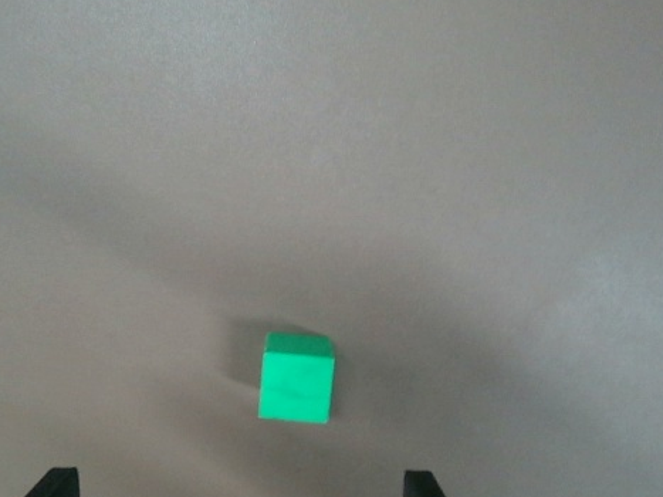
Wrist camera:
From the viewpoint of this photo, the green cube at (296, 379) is 0.256m away.
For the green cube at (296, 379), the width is 0.033m.
